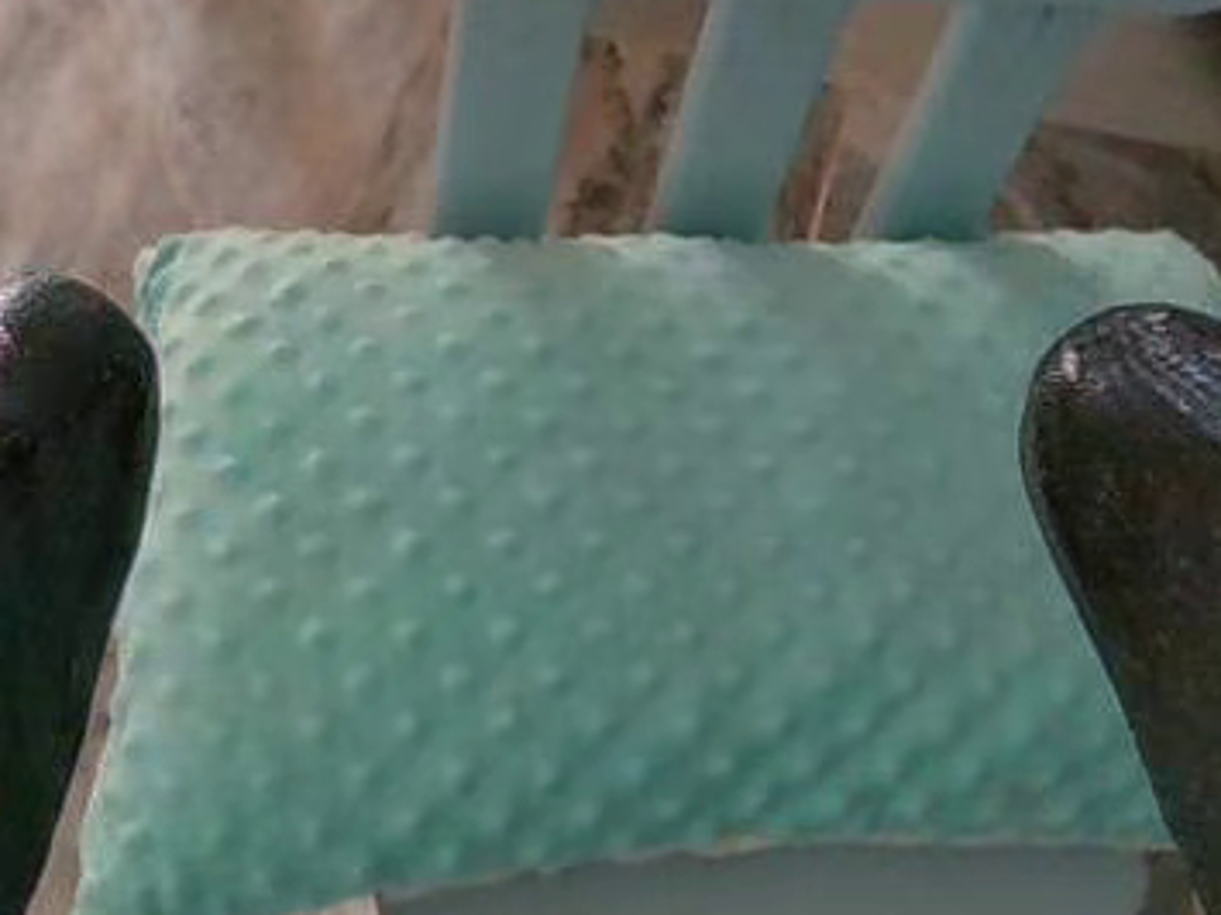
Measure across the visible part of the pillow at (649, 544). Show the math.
Real size ~ 20.9 cm
Opposite edges: (649, 850), (651, 237)
Apparent size = sqrt((651 - 649)**2 + (850 - 237)**2) = 613 px
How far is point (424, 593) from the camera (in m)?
0.427
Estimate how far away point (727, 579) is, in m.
0.438
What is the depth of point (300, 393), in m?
0.460
